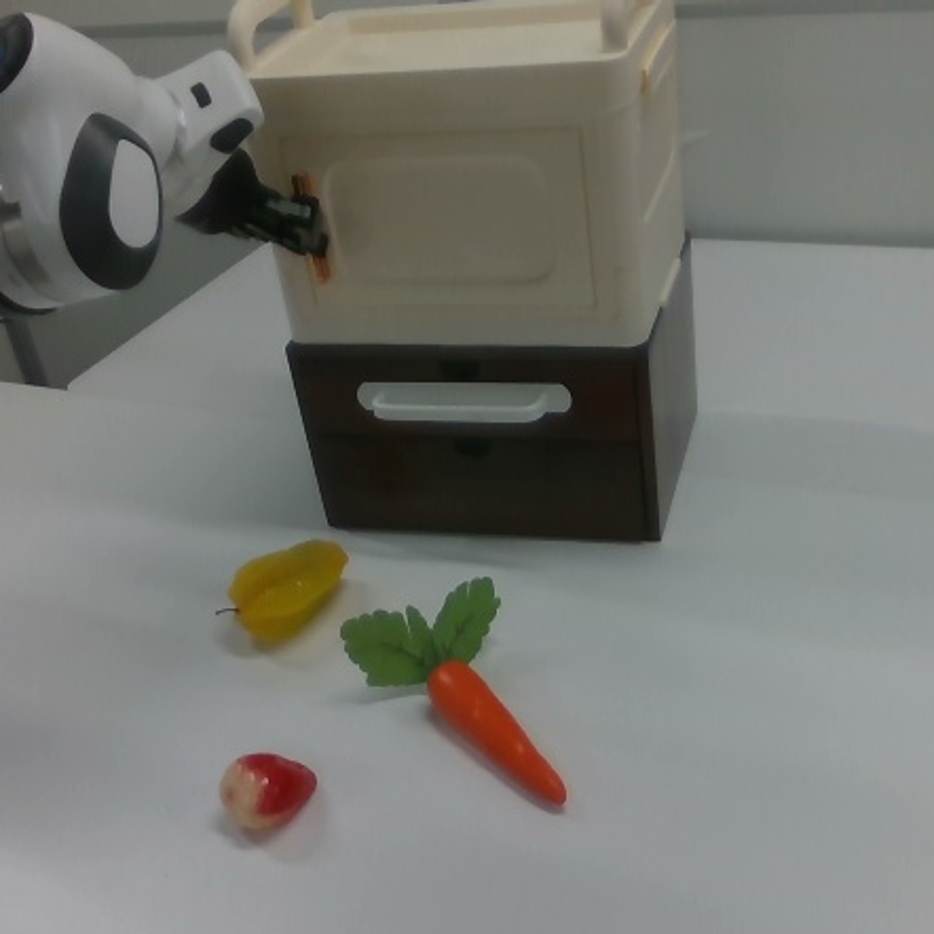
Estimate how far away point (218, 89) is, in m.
0.935
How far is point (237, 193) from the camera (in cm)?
99.7
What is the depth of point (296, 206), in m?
1.032
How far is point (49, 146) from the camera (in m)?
0.827
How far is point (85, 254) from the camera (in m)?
0.836
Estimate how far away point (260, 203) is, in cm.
102.1
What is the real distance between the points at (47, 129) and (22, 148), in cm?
2.0
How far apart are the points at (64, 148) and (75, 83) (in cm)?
4.5
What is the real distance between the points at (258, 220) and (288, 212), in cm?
3.1
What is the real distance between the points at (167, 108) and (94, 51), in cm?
7.0
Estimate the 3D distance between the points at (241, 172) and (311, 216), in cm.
7.0
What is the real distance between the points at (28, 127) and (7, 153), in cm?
2.2
